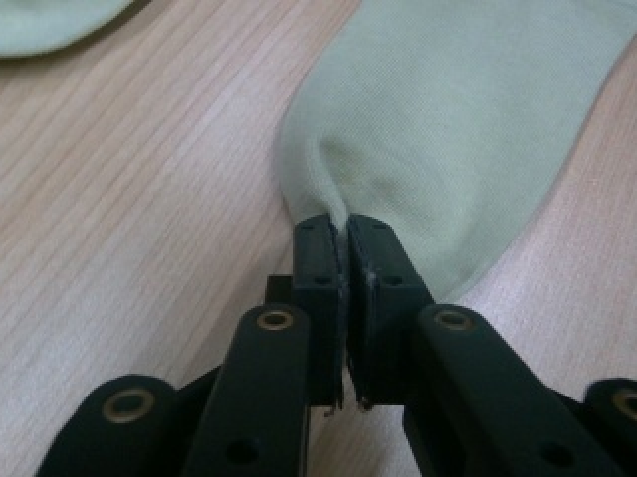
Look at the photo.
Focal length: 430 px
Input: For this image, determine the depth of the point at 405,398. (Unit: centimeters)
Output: That's 7.9 cm.
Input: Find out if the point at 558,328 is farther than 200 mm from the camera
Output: No.
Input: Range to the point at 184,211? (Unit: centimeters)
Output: Estimated at 11.6 cm.
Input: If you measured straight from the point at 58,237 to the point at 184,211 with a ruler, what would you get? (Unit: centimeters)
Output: It comes to 3.3 cm.
